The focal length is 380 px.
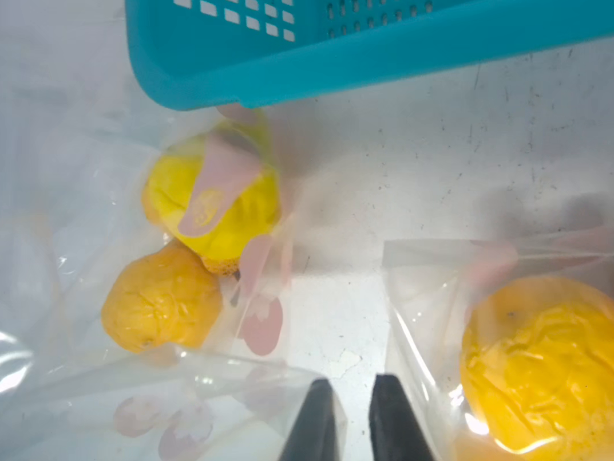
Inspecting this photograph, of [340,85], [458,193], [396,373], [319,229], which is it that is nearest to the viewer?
[340,85]

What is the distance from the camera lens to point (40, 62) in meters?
0.43

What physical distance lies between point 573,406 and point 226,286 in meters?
0.20

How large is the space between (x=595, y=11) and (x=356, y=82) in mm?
68

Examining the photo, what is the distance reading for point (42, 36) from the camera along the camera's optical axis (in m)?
0.42

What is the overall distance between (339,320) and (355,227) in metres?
0.06

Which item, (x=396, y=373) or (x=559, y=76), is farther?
(x=396, y=373)

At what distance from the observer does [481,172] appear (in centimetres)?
19.8

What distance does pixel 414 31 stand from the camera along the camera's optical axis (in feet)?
0.36

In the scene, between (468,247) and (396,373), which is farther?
(396,373)

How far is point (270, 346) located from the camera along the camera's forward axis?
0.29 metres

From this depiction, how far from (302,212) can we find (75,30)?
308mm

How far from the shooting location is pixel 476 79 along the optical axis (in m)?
0.19

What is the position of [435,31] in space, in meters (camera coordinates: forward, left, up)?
(0.105, -0.038, 0.055)

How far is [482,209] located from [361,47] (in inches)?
4.79

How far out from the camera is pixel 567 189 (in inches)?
6.95

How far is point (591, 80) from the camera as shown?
0.539ft

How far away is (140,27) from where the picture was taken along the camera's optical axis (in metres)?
0.17

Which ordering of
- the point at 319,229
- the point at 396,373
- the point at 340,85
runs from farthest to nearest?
the point at 319,229
the point at 396,373
the point at 340,85

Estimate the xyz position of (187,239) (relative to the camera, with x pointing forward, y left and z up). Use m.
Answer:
(0.220, 0.063, -0.003)

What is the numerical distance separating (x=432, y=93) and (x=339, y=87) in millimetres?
105

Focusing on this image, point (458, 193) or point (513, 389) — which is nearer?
point (513, 389)

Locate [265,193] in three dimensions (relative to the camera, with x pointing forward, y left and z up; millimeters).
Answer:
(221, 22, 20)
